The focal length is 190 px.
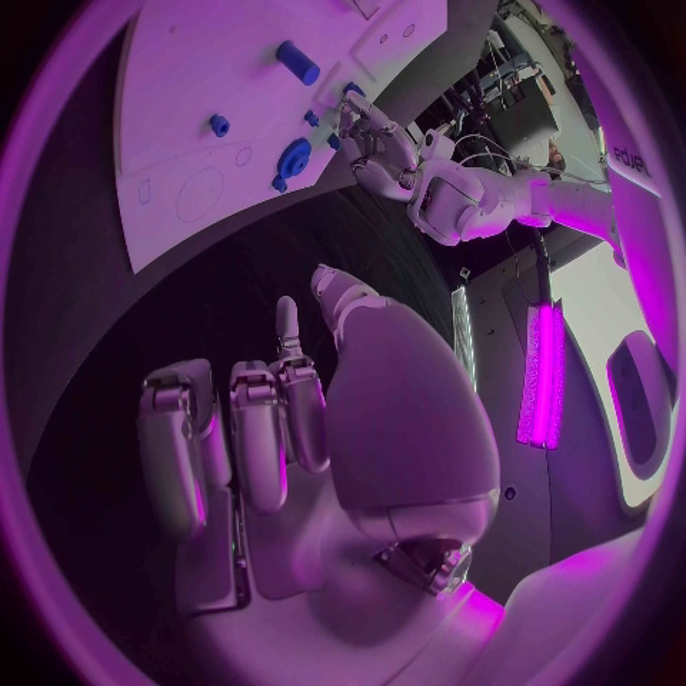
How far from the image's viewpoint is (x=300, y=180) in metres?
0.336

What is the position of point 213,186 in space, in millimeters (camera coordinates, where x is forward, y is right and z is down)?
(168, -143, -145)

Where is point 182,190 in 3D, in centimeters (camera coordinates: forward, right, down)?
(13.3, -15.6, -12.3)

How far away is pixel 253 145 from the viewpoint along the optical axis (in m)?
0.168

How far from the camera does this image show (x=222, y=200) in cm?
20.0

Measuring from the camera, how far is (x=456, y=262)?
2.457m

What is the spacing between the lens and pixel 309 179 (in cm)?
35.9

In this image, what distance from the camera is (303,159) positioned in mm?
247

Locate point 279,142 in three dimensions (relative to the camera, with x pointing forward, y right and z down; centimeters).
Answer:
(19.8, -7.7, -21.4)

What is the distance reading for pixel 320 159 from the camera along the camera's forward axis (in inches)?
12.54

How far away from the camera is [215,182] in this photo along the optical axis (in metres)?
0.165

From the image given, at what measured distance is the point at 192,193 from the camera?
148 millimetres
